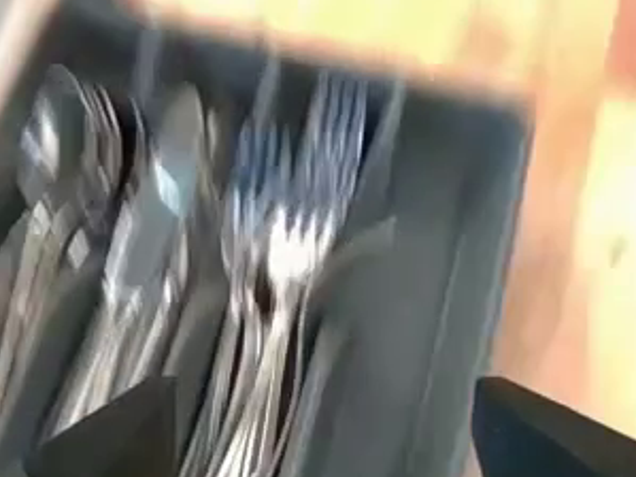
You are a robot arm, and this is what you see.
* **point x=88, y=201 camera depth:** 31.5 cm.
* **closest between point x=615, y=322 and point x=290, y=5:** Point x=615, y=322.
* **camera depth of point x=494, y=116:** 32.3 cm.
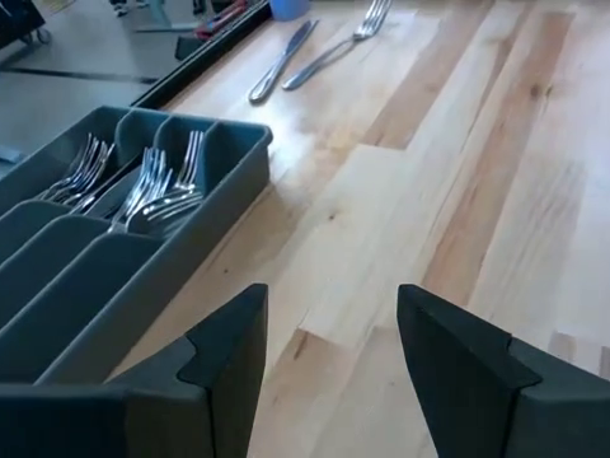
* **point x=548, y=155 camera depth:** 30.7 cm.
* **closest between point x=267, y=87 and point x=273, y=197:** Point x=273, y=197.
* **camera depth of point x=320, y=365:** 23.5 cm.
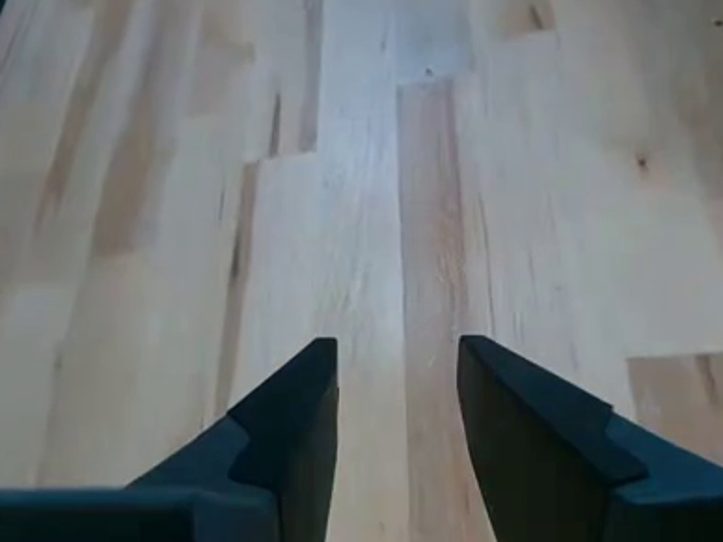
* **point x=304, y=371 camera depth:** 8.6 cm.
* **closest between point x=218, y=66 and point x=28, y=444:** Point x=28, y=444.
* **camera depth of point x=491, y=237:** 27.4 cm.
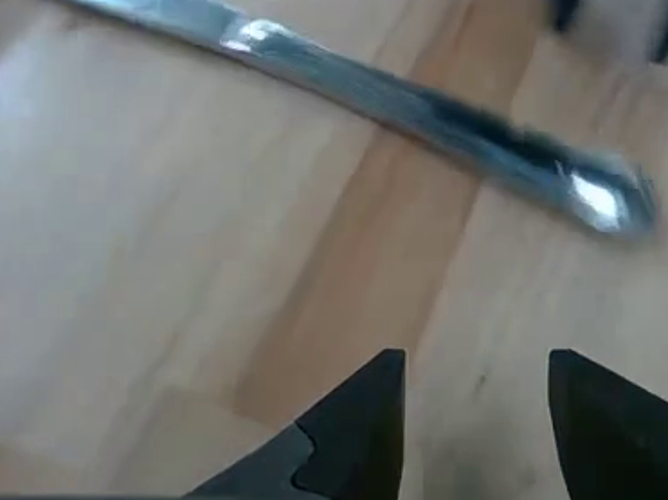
* **point x=332, y=121 camera depth:** 14.9 cm.
* **closest between point x=323, y=13 and point x=476, y=401:** Point x=476, y=401.
* **camera depth of point x=663, y=371:** 12.0 cm.
